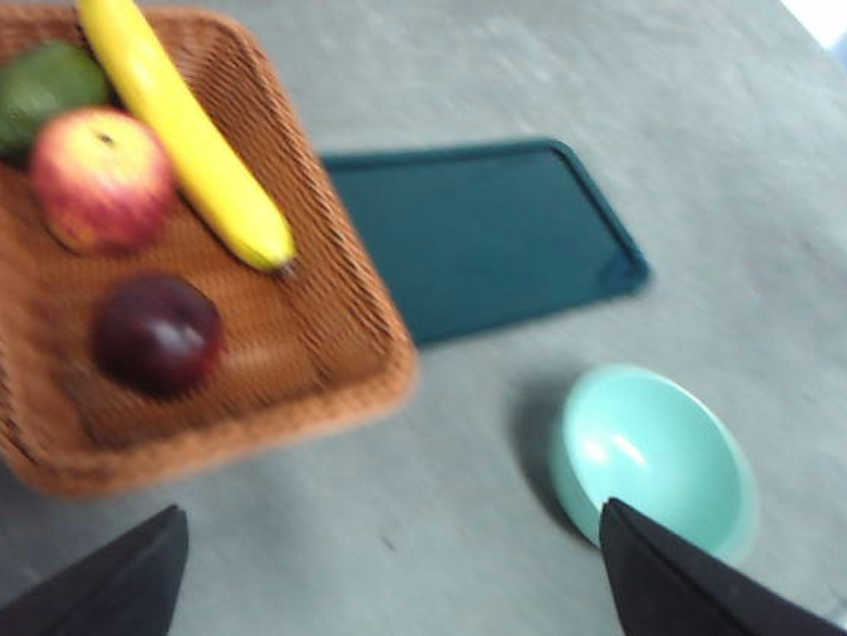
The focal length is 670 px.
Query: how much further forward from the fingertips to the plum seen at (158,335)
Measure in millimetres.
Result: Along where the gripper points, the separation between its tips and the plum seen at (158,335) is 193 mm.
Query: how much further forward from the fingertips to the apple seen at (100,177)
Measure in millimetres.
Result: Along where the gripper points, the separation between its tips and the apple seen at (100,177) is 237 mm.
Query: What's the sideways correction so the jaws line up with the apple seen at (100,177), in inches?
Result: Lining my fingers up with the apple seen at (100,177) takes a sideways move of 5.7 in left.
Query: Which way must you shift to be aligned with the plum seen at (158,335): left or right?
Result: To reach the plum seen at (158,335), the hand has to go left.
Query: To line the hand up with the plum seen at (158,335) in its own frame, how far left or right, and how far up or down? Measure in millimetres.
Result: To line the gripper up with the plum seen at (158,335) in its own frame, it should move 111 mm left and 29 mm down.
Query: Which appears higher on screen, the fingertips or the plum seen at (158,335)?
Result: The plum seen at (158,335) is higher in the 2D image.
